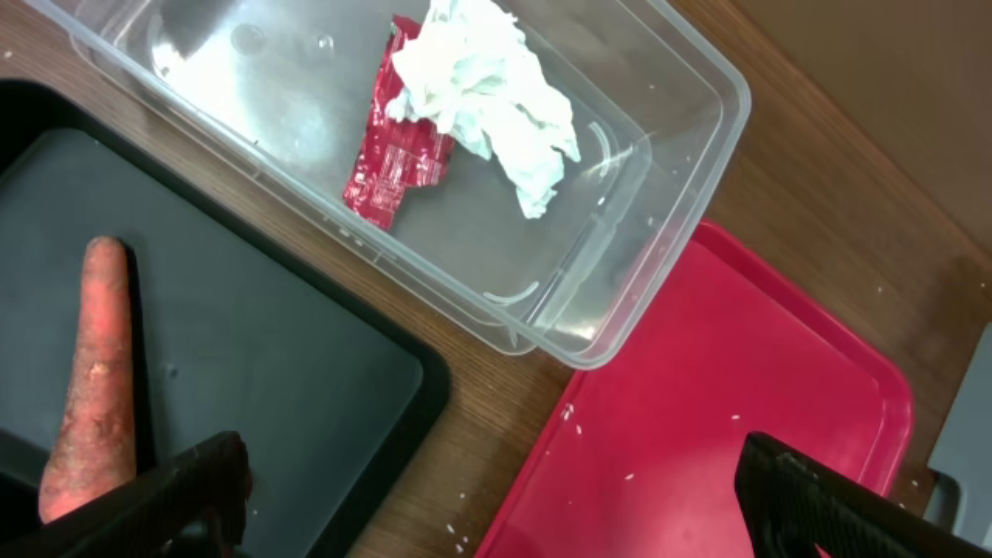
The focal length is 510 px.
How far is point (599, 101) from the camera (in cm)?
35.1
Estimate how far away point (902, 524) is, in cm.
6.2
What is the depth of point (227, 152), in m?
0.291
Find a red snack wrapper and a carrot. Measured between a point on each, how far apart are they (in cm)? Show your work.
Red snack wrapper: at (405, 154), depth ≈ 29.8 cm
Carrot: at (90, 465), depth ≈ 23.9 cm
Offset across the image ≈ 21.6 cm
Depth offset = 29.8 - 23.9 = 5.9 cm
Total distance = √(offset across the image² + depth offset²) = √(21.6² + 5.9²) = 22.4 cm
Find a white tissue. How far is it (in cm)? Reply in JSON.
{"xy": [476, 87], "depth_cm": 29.7}
